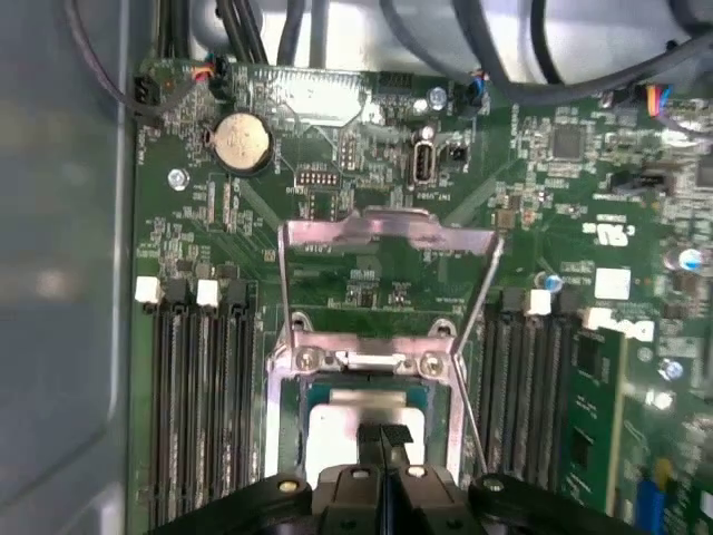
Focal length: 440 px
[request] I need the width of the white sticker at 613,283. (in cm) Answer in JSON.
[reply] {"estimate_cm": 1.4}
